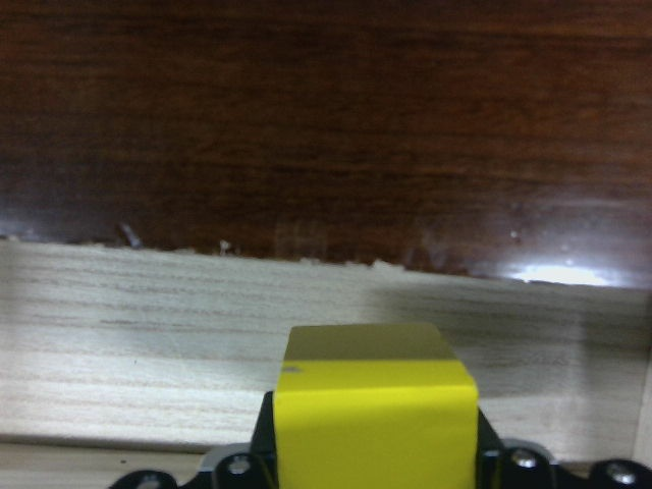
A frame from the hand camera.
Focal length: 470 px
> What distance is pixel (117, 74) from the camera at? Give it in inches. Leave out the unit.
4.0
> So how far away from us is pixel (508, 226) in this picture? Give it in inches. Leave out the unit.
4.2
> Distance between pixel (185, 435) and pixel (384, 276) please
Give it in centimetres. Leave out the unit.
10.9
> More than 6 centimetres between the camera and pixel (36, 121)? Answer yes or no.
yes
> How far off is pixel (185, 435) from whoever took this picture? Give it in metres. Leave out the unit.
0.203
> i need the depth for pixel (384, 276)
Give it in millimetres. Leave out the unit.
197
